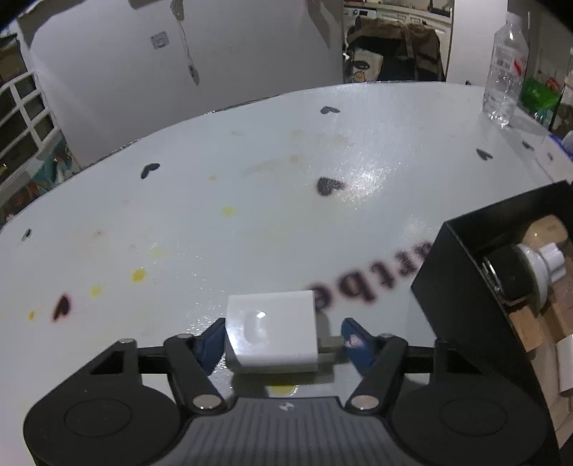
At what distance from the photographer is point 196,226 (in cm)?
22.5

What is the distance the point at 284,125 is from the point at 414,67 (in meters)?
0.944

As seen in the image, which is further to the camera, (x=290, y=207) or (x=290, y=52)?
(x=290, y=52)

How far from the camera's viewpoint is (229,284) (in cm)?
18.9

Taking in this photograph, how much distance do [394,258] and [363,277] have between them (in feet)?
0.099

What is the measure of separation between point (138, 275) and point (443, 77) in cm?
135.2

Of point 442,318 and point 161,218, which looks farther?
point 161,218

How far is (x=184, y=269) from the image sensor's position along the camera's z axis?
200 millimetres

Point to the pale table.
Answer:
(250, 222)

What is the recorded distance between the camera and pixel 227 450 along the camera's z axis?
0.044 meters

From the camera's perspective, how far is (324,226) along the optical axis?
0.210 metres

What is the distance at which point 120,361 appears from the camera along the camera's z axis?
0.262 ft

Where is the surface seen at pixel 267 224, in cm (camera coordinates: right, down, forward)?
(-1.5, -3.0, 21.7)

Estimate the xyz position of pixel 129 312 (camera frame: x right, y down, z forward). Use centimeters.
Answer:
(-12.2, 4.0, 18.2)

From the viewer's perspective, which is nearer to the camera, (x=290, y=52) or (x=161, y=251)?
(x=161, y=251)

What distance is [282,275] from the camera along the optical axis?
7.46 inches

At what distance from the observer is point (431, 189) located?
8.85 inches

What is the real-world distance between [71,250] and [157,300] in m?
0.157

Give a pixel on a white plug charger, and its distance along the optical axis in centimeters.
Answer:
(272, 333), 13.8 centimeters

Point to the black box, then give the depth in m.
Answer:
[440,272], 0.132 m
